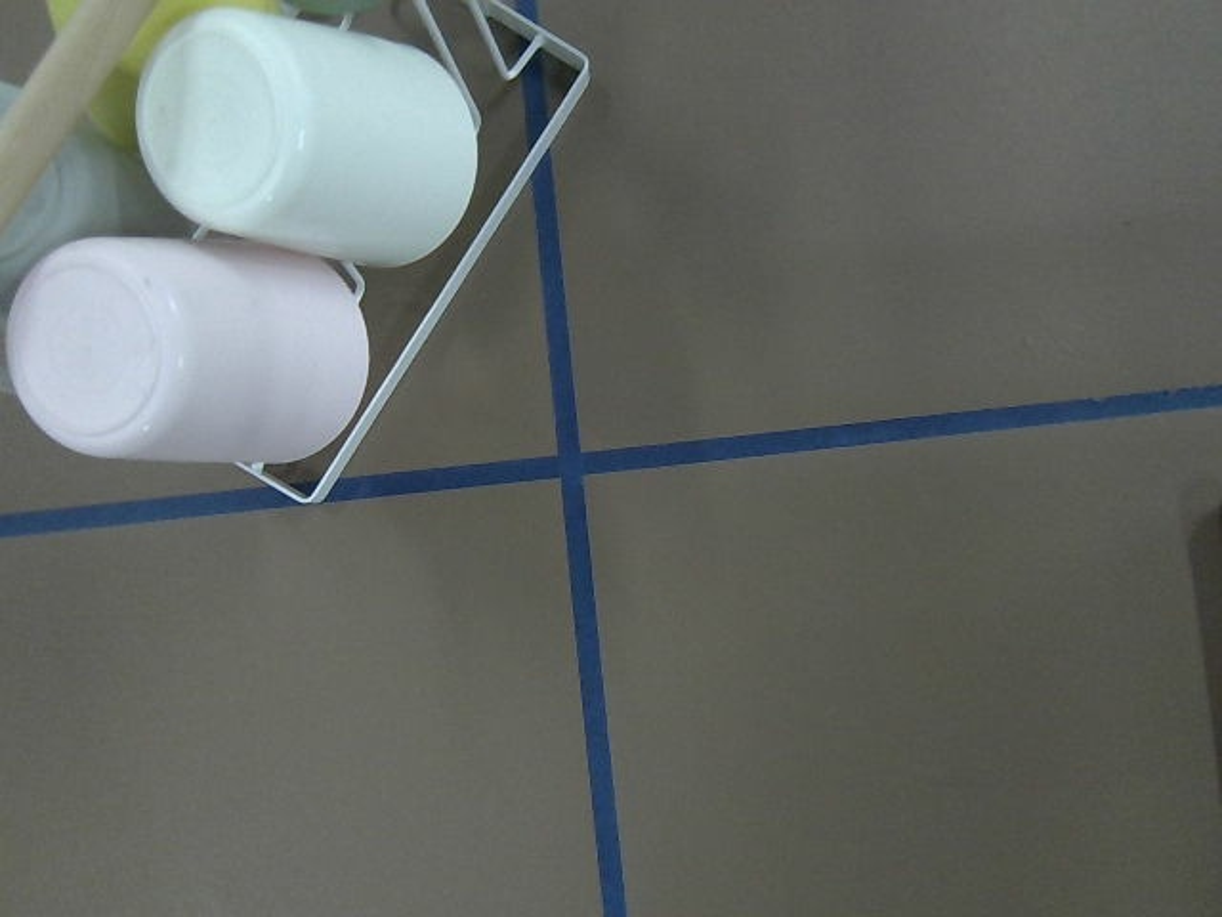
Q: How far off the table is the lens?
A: ~390 millimeters
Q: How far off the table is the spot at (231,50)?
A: ~163 millimeters
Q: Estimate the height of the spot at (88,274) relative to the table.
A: ~164 millimeters
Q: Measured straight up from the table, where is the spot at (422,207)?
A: ~107 millimeters
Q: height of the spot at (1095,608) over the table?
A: ~0 millimeters
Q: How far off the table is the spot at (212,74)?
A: ~160 millimeters
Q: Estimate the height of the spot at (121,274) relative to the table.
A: ~166 millimeters
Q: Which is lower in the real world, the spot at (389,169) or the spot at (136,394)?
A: The spot at (389,169)
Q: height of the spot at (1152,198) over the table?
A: ~0 millimeters
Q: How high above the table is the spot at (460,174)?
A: ~99 millimeters
